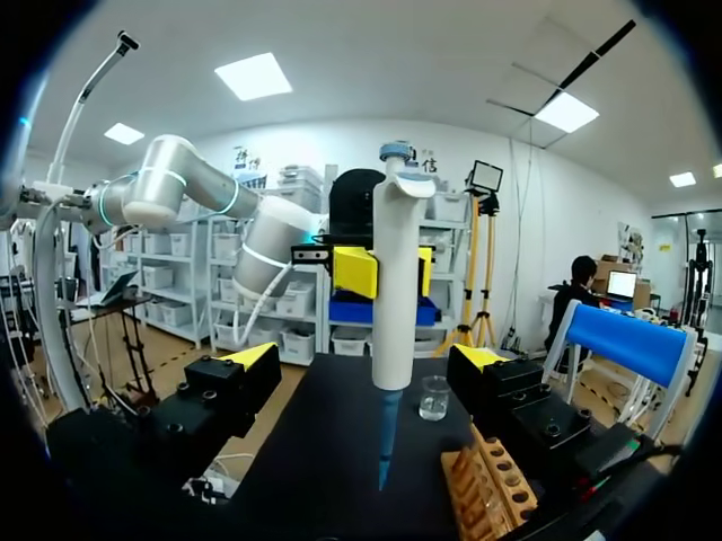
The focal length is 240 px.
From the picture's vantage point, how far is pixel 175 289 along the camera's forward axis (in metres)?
2.26

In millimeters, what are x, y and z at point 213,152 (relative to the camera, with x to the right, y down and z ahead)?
(-2024, -1473, 2449)

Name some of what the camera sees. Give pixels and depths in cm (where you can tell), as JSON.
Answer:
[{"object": "pipette", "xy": [395, 282], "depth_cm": 12.7}, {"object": "beaker", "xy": [433, 396]}]

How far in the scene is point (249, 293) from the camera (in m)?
0.34

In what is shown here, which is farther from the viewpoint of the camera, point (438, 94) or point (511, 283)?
point (511, 283)

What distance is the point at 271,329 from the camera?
6.585 ft

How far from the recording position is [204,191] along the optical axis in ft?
1.44

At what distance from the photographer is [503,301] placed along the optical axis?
2311 millimetres

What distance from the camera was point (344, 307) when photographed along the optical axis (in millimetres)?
1814

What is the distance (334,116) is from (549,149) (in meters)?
2.83

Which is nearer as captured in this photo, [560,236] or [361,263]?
[361,263]

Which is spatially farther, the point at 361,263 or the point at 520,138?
the point at 520,138

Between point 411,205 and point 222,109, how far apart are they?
9.820 feet

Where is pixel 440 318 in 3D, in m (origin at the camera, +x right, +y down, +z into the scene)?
(0.634, 0.468, 1.917)

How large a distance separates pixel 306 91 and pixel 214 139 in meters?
1.59

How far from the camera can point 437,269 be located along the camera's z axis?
183.8cm

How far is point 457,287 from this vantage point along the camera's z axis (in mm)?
2253

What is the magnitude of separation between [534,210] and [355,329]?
245.8 cm
